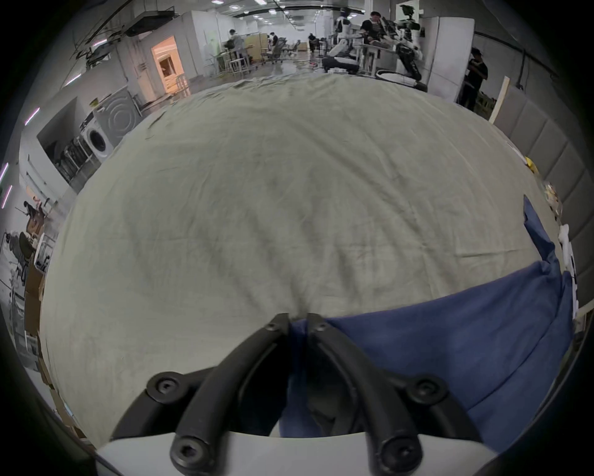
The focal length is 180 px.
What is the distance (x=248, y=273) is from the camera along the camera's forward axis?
123 millimetres

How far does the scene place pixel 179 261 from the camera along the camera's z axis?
0.426ft

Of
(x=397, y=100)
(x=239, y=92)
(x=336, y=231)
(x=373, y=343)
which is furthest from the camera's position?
(x=239, y=92)

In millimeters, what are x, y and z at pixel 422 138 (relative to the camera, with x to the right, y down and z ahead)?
(207, -166, 213)

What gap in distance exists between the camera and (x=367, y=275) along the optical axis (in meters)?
0.116

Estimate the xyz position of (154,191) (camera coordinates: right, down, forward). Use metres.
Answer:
(-0.190, -0.063, 0.180)

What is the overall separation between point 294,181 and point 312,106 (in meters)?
0.219

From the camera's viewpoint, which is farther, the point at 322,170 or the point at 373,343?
the point at 322,170

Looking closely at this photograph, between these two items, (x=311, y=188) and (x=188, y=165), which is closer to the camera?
(x=311, y=188)

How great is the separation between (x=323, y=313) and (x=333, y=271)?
1.17 inches

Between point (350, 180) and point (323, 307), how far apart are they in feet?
0.390

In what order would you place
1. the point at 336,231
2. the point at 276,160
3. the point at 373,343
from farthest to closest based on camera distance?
the point at 276,160
the point at 336,231
the point at 373,343

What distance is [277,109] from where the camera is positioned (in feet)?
0.858

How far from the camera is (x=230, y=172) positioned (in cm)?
17.9

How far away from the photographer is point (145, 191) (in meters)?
0.184

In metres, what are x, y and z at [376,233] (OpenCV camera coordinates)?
(0.064, -0.004, 0.132)

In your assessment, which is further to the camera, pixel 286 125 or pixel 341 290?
pixel 286 125

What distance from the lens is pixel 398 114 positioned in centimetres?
25.9

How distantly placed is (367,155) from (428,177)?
0.261 ft

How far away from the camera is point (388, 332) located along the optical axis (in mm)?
103

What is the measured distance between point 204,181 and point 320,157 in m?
0.134

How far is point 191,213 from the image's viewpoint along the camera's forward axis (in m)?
0.154

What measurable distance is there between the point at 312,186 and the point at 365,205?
5.2 cm
